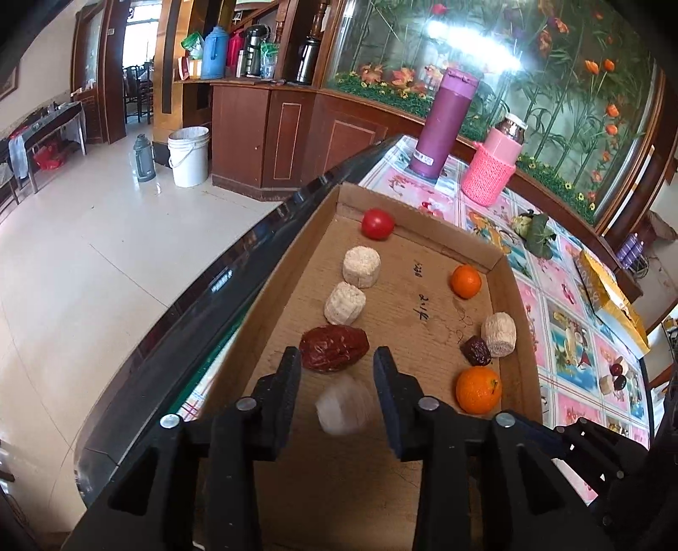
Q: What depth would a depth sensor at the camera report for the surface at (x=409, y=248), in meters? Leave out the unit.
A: 0.266
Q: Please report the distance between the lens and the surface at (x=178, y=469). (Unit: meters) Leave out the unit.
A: 0.048
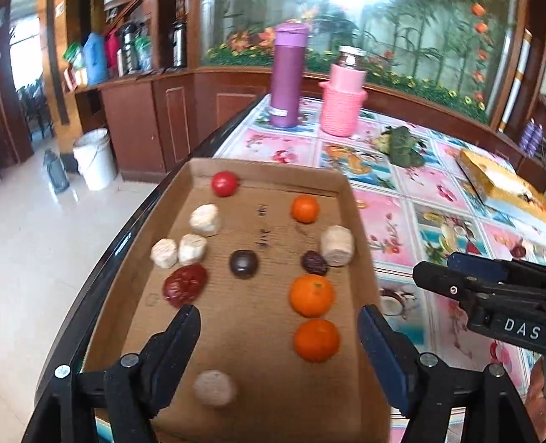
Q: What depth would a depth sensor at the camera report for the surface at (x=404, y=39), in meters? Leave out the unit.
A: 0.977
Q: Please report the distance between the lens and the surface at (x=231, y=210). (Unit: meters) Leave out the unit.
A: 0.296
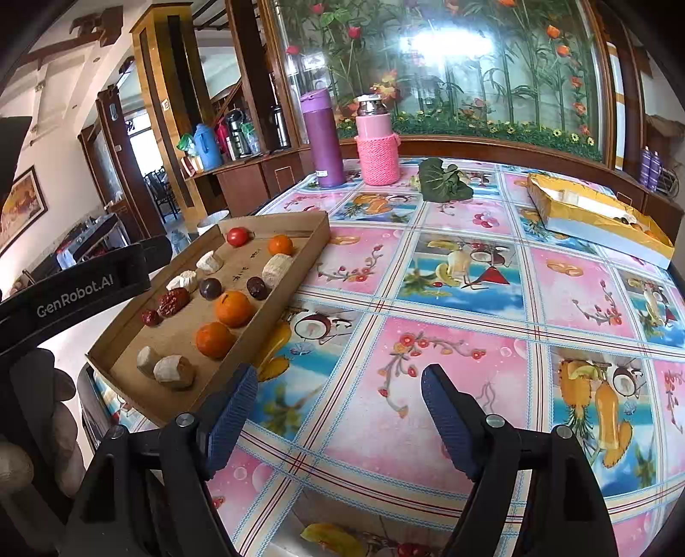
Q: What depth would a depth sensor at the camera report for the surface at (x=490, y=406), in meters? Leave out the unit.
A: 0.142
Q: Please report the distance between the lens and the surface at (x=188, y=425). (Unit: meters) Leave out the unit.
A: 0.067
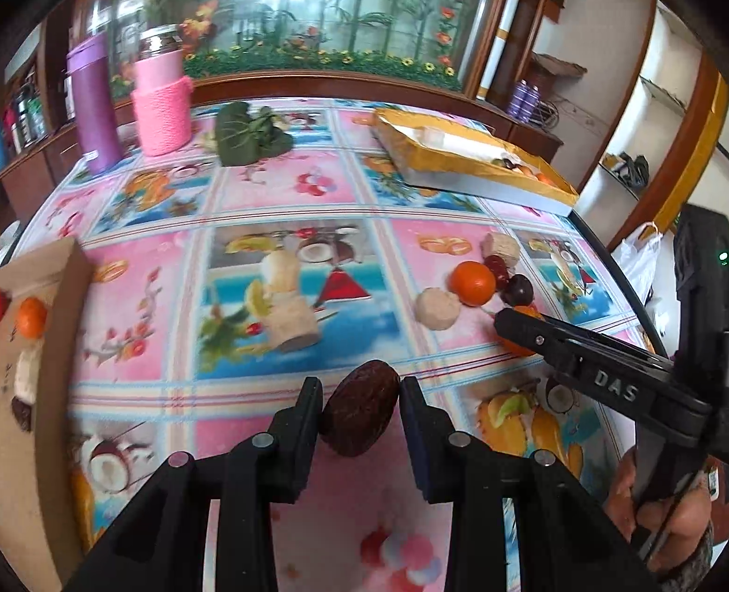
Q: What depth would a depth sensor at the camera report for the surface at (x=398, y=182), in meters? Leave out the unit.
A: 0.295
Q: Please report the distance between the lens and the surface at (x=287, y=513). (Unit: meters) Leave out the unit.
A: 0.100
